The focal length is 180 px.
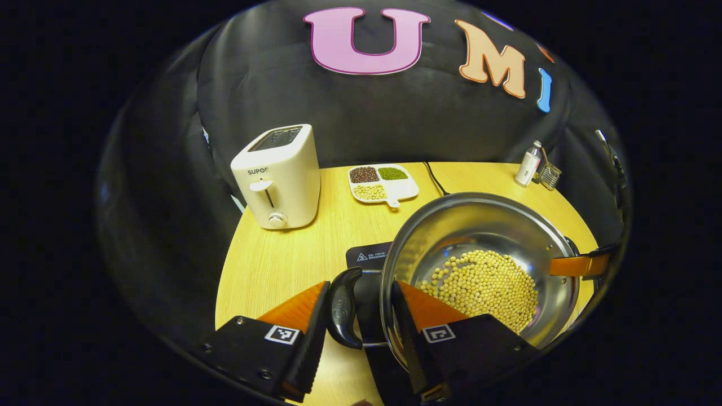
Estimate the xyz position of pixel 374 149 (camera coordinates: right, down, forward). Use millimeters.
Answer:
(34, -178, 479)

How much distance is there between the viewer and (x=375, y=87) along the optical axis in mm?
342

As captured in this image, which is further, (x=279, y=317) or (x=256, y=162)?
(x=256, y=162)

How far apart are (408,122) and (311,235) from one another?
0.395 metres

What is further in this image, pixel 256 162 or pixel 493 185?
pixel 493 185

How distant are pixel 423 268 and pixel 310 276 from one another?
0.159 metres

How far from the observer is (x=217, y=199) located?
414 millimetres

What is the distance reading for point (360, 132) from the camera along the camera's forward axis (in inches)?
17.16

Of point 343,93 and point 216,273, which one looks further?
point 216,273

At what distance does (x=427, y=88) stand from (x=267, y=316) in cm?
54.0

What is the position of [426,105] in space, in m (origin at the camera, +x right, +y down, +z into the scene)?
(0.170, -0.300, 0.384)

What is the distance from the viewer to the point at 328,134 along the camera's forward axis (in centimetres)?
42.9

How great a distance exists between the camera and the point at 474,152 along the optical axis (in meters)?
0.511

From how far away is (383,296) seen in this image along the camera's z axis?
0.364 feet

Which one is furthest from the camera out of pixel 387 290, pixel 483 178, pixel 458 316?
pixel 483 178

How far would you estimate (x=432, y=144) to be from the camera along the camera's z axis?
0.481 metres

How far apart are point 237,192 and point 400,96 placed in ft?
1.891

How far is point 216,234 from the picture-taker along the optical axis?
1.359 ft

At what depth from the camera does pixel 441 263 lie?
7.50 inches

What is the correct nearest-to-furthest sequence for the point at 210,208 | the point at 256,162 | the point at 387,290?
the point at 387,290, the point at 256,162, the point at 210,208

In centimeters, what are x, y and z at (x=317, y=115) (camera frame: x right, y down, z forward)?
(-11.1, -25.4, 38.5)

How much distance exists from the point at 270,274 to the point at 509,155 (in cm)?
87.2

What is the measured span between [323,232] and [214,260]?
43.4cm
